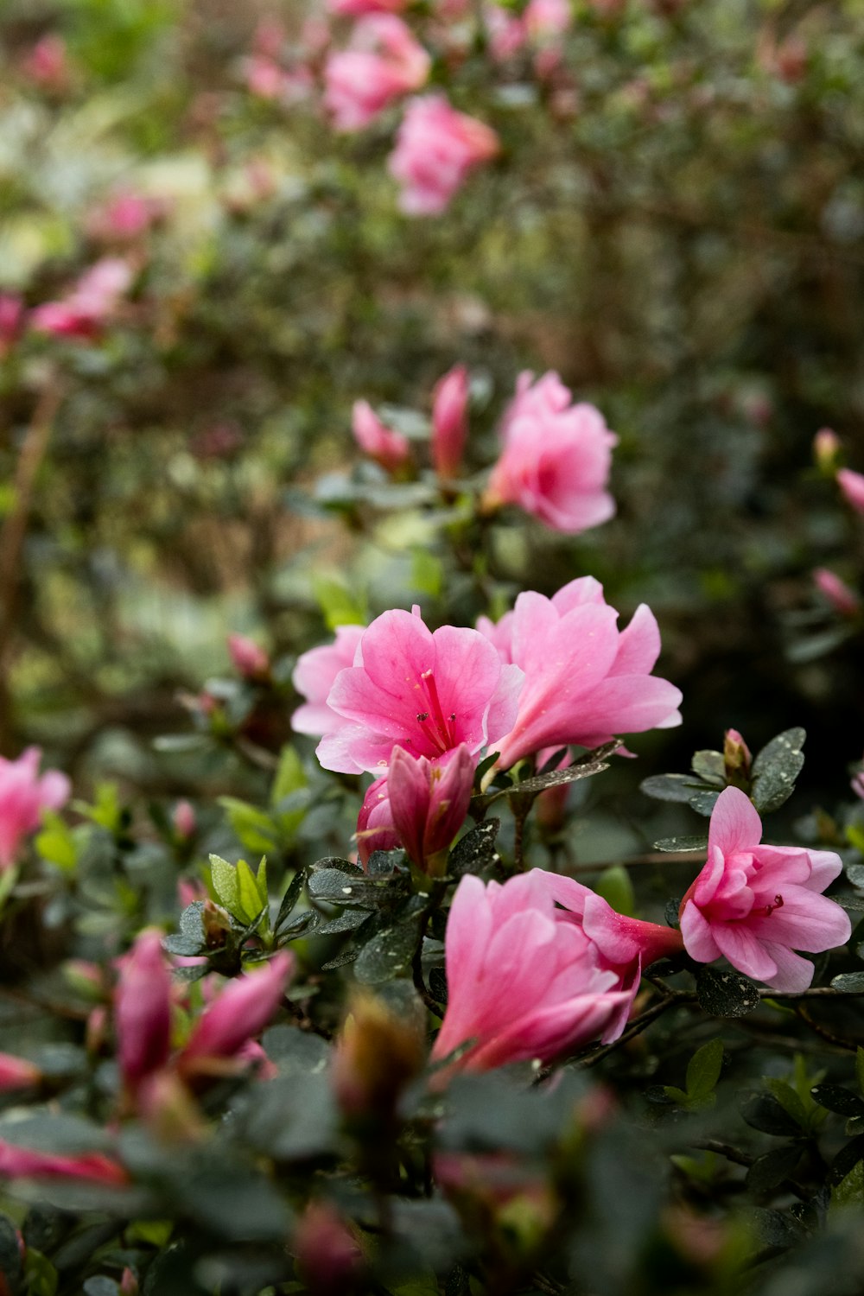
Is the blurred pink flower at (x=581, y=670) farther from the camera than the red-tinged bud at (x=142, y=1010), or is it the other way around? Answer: blurred pink flower
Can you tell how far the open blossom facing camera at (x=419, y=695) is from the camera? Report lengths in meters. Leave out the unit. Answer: 0.334
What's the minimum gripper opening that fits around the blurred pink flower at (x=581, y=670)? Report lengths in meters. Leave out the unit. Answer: 0.057
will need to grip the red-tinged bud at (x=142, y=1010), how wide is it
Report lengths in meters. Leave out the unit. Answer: 0.011
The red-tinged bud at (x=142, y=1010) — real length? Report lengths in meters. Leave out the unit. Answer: 0.032
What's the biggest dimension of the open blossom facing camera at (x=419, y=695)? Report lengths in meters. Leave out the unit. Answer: 0.052
